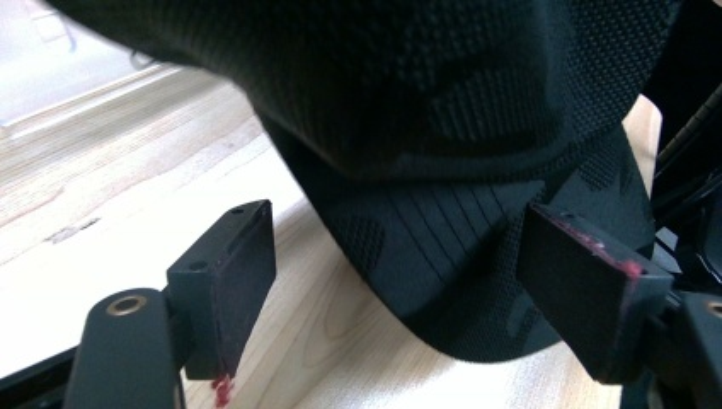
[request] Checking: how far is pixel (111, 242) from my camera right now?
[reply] 17.8 centimeters
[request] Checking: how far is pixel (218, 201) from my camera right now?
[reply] 23.7 centimeters
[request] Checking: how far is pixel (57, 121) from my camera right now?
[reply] 19.6 centimeters
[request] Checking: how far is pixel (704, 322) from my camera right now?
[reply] 6.4 centimeters
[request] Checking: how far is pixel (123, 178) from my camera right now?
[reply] 20.2 centimeters
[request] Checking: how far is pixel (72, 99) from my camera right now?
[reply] 20.9 centimeters
